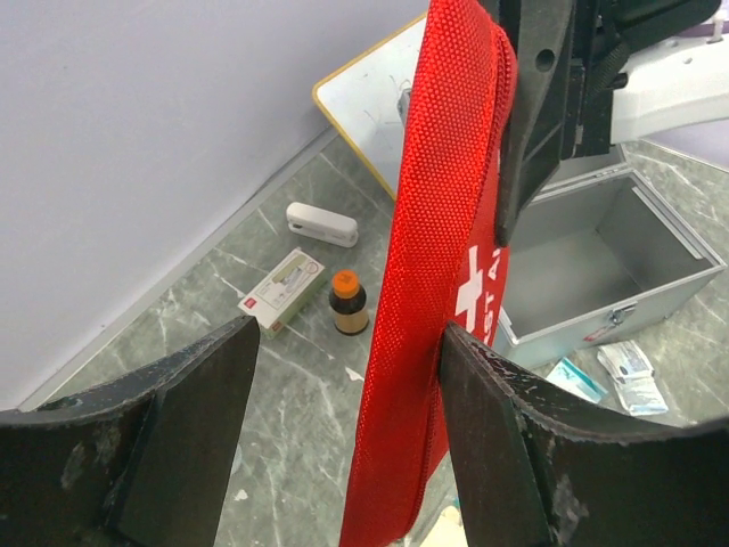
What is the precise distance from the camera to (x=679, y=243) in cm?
49.6

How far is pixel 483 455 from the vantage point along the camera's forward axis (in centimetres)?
9.9

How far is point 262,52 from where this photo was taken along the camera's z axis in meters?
0.593

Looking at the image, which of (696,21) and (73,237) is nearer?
(696,21)

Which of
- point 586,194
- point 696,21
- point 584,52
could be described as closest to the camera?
point 584,52

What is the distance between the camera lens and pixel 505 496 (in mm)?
85

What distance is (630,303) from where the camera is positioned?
0.445 metres

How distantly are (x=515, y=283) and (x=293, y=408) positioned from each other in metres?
0.328

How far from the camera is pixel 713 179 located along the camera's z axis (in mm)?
682

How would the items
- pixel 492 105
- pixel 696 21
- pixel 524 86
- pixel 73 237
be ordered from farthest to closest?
1. pixel 73 237
2. pixel 696 21
3. pixel 524 86
4. pixel 492 105

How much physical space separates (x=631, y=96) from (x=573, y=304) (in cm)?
33.7

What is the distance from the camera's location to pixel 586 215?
599mm

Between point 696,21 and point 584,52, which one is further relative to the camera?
point 696,21

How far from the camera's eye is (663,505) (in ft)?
0.148

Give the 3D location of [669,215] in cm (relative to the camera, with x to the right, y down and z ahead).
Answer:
(35.5, -7.0, 51.2)

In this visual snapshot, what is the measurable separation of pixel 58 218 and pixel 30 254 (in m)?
0.048

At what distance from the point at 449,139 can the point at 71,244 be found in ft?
1.738

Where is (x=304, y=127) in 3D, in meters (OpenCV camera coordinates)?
(-0.098, -0.250, 0.745)

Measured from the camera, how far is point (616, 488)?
0.171 ft

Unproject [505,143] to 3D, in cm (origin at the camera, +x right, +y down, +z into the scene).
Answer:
(6.2, -5.9, 19.5)

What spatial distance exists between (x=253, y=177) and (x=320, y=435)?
412 millimetres

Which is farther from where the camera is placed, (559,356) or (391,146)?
(391,146)

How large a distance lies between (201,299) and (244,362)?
1.667 feet
